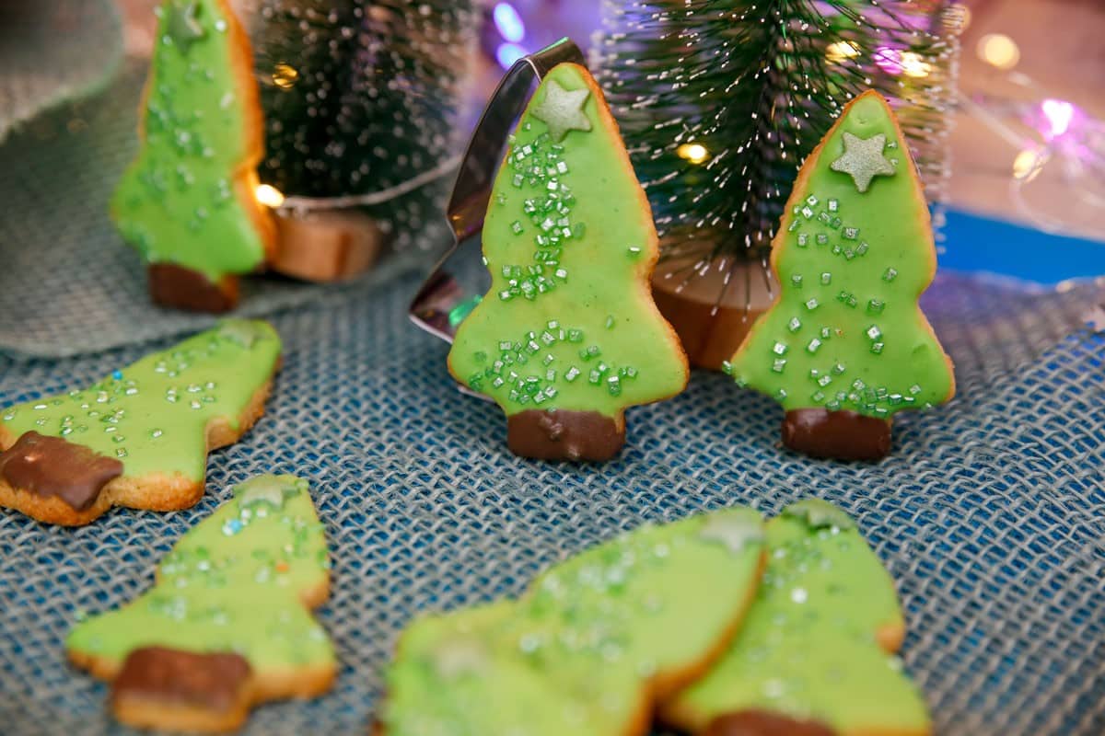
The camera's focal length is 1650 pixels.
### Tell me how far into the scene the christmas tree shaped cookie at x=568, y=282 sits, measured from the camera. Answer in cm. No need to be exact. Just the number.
33

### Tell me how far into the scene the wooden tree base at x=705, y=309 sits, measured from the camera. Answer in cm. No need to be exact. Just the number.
37

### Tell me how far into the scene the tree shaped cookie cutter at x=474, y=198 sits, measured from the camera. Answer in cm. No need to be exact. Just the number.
36

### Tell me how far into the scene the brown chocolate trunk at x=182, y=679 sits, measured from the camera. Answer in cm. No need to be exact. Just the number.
28

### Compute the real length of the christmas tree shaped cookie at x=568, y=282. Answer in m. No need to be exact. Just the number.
0.08

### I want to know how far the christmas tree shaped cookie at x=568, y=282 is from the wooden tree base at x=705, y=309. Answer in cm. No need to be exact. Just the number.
5

